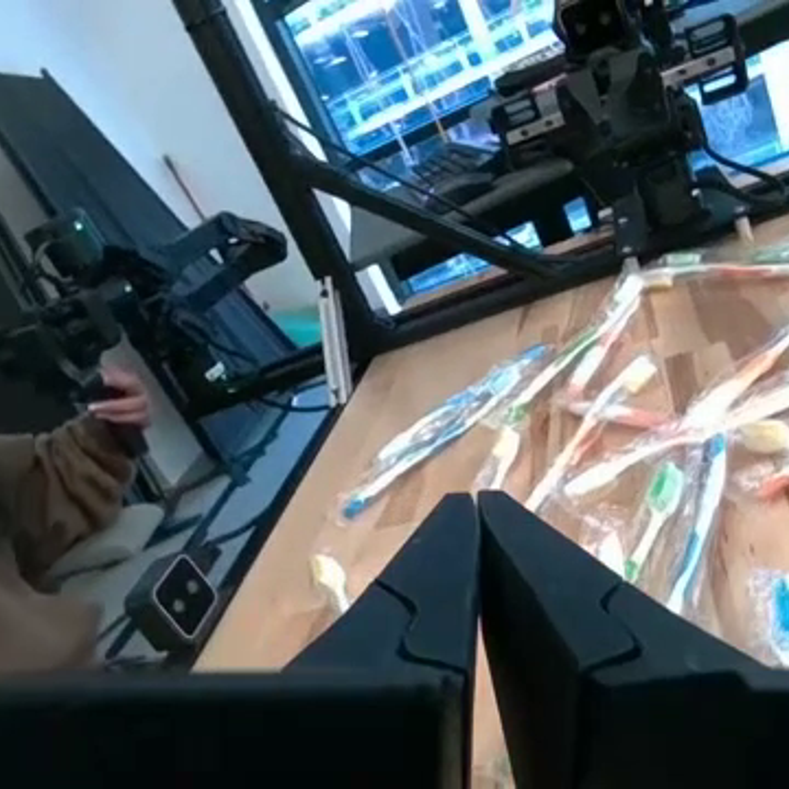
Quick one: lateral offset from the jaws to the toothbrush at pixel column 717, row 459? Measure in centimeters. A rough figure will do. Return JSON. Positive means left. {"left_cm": -15}
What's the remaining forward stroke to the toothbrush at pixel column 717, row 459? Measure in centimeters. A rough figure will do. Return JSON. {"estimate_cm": 25}
